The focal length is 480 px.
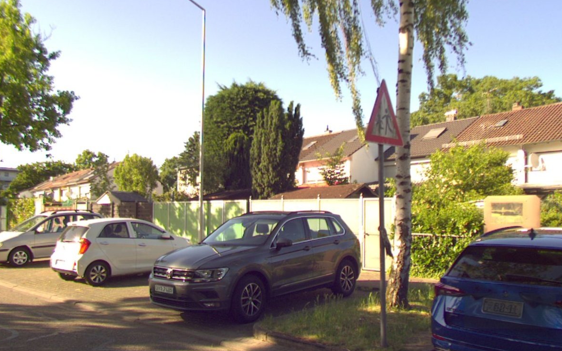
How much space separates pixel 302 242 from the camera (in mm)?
7915

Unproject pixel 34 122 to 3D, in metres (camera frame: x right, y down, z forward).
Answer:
(-9.49, -1.97, 18.30)

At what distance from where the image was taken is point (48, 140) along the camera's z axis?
1933 centimetres

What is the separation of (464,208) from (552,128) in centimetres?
1891

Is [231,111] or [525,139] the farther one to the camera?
[525,139]

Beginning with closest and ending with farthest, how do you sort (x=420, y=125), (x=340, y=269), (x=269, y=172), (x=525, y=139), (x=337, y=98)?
(x=337, y=98), (x=340, y=269), (x=269, y=172), (x=525, y=139), (x=420, y=125)

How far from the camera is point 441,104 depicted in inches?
1988

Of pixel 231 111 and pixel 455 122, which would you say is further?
pixel 455 122

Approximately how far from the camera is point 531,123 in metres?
28.6

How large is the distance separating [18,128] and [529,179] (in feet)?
83.7

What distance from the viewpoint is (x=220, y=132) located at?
24661mm

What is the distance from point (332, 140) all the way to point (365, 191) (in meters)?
24.1

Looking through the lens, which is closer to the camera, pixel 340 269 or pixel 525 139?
pixel 340 269

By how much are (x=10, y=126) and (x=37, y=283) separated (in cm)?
984

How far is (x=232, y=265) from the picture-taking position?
6734mm

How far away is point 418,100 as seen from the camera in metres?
51.9

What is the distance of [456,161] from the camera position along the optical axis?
2342 cm

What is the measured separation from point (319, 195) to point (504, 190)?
4.93 meters

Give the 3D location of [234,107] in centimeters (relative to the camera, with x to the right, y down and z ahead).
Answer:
(-240, -337, 2460)

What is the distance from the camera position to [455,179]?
22.2 meters

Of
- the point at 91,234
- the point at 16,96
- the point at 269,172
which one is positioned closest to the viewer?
the point at 91,234

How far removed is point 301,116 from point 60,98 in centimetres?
988

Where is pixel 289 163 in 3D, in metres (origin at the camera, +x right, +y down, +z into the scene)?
(0.27, -0.37, 15.59)
